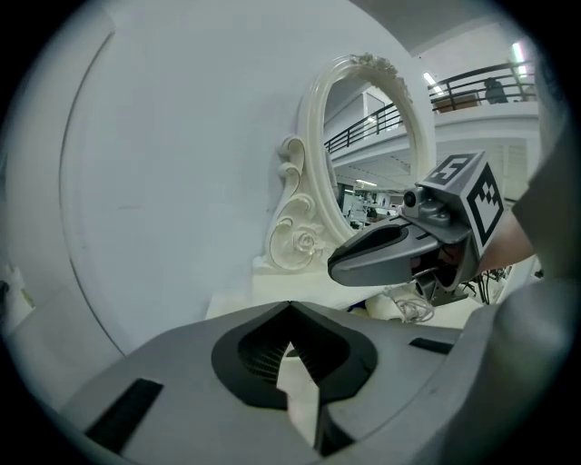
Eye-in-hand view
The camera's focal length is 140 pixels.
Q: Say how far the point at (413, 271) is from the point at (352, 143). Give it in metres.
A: About 4.76 metres.
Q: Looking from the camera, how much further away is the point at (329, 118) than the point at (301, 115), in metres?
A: About 3.65 metres.
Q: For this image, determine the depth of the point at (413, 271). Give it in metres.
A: About 0.09 metres.
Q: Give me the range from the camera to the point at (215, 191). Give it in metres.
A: About 0.29 metres.
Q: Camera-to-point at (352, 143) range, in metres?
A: About 3.54 metres.
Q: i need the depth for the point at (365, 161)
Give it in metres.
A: About 3.41 metres.
